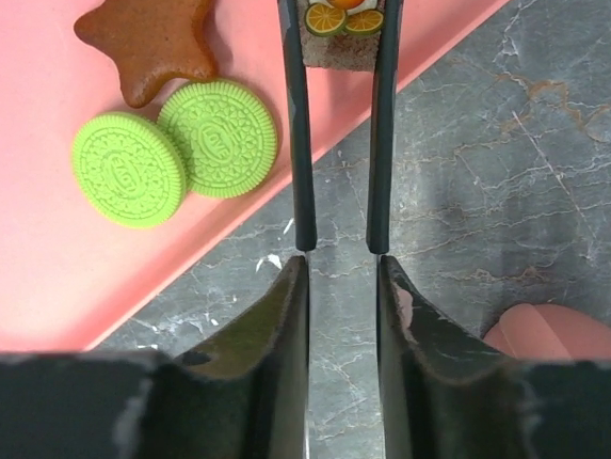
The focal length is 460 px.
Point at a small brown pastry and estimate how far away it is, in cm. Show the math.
Position in the image: (144, 27)
Opposite edges: (75, 31), (201, 26)
Size in the image = sqrt((201 - 75)**2 + (31 - 26)**2) = 126 px
True size ~ 4.3 cm
Depth = focal length * true size / size in the image = 460 * 4.3 / 126 = 15.7 cm
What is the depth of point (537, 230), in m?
0.204
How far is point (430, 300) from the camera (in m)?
0.214
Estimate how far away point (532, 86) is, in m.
0.181
